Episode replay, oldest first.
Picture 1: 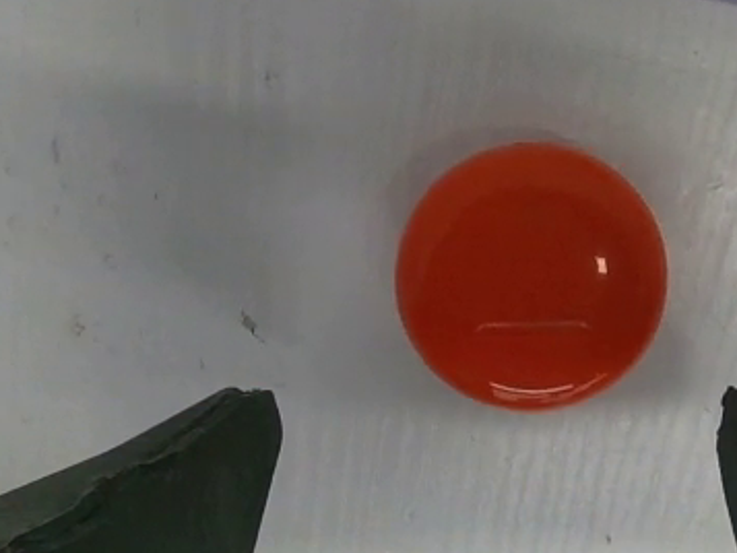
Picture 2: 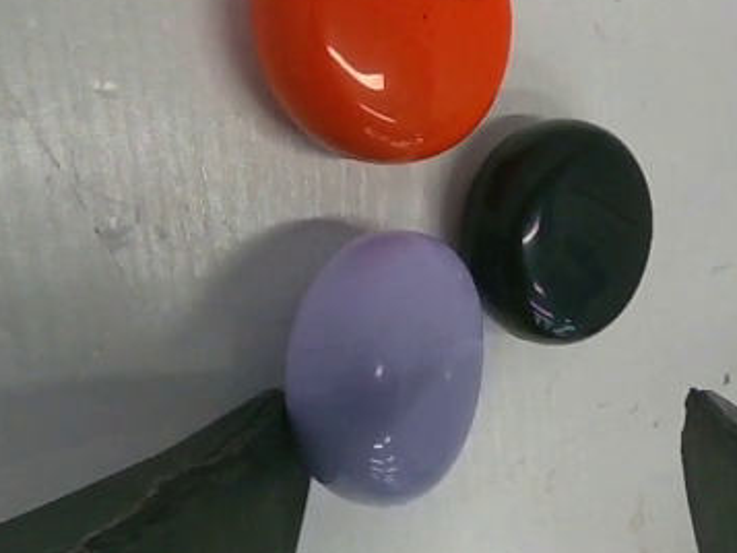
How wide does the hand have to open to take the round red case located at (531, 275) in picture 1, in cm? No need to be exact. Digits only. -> 5
